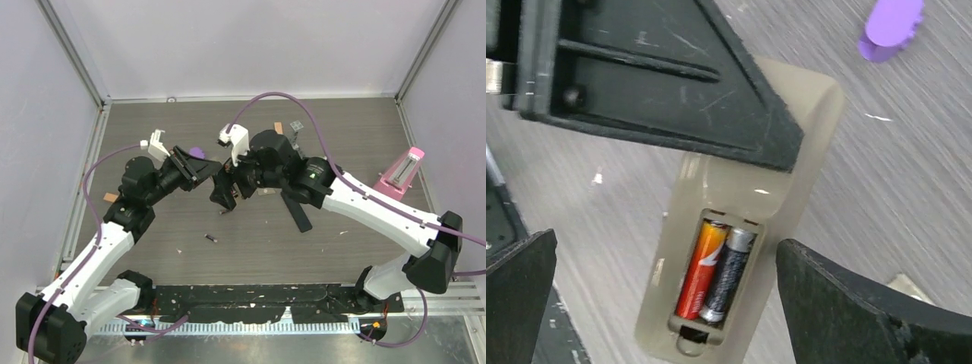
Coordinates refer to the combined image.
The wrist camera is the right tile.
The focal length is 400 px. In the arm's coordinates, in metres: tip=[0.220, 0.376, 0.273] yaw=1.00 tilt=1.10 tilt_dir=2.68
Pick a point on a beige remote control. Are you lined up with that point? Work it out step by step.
Beige remote control: at (781, 192)
Going straight down, the gripper lands at: (664, 244)
Gap right in the image ≈ 0.043 m
Gap up in the image ≈ 0.017 m
Image right, in the arm's axes = (cos(yaw), sin(yaw)) = (cos(1.00), sin(1.00)) = (0.540, 0.841)
Image up, in the arm's axes = (-sin(yaw), cos(yaw)) = (-0.841, 0.540)
Move = gap right × image right + gap up × image up = 0.043 × (0.540, 0.841) + 0.017 × (-0.841, 0.540) = (0.009, 0.045) m
Goal = tip + move = (0.220, 0.376) + (0.009, 0.045) = (0.229, 0.421) m
Distance to move = √(0.009² + 0.045²) = 0.046 m
Lined up (within 0.02 m)? 0.046 ≥ 0.02, so no
